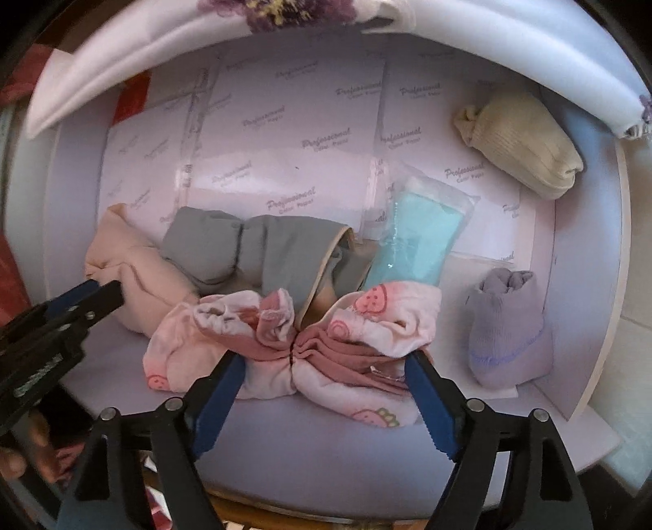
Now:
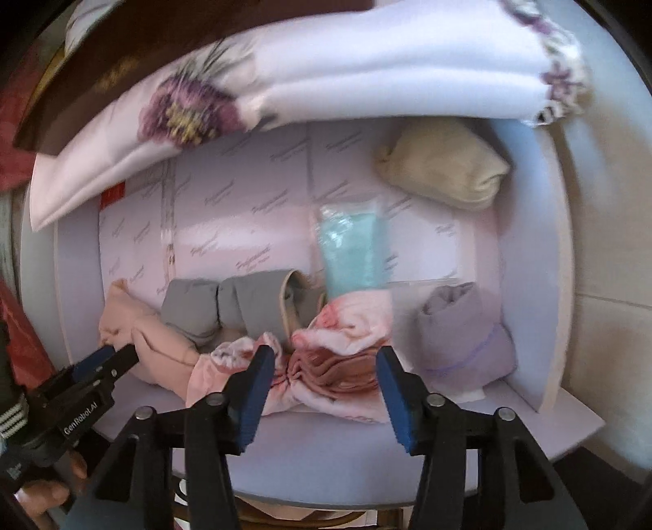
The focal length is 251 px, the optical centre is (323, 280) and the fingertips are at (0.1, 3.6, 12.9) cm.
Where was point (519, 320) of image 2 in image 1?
[562, 323]
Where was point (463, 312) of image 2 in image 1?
[520, 300]
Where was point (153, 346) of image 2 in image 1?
[145, 286]
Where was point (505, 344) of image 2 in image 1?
[548, 345]
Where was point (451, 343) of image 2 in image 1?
[502, 332]
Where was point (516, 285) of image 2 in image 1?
[564, 286]
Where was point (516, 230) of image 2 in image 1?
[575, 230]
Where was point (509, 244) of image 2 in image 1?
[562, 242]
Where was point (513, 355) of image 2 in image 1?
[552, 358]
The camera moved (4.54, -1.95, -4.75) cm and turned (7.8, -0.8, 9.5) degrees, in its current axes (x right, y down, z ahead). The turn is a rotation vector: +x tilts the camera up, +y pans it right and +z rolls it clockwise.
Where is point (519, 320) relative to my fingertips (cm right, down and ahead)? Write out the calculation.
Same point in image 1: (562, 323)
Lens distortion: too large to triangulate
Depth ≈ 20.7 cm
Right of the camera ≈ 21.2 cm
Down from the camera ≈ 4.3 cm
From the fingertips = (right, down, depth) - fingertips = (21.2, 4.3, 20.7) - (0.1, 3.6, 12.9) = (21.1, 0.7, 7.8) cm
Would the fingertips close on that exact spot? no
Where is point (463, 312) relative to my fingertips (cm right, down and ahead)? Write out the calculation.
Same point in image 1: (520, 300)
Lens distortion: too large to triangulate
Depth ≈ 21.0 cm
Right of the camera ≈ 13.3 cm
Down from the camera ≈ 3.0 cm
From the fingertips = (right, down, depth) - fingertips = (13.3, 3.0, 21.0) - (0.1, 3.6, 12.9) = (13.2, -0.6, 8.1) cm
Would the fingertips close on that exact spot? no
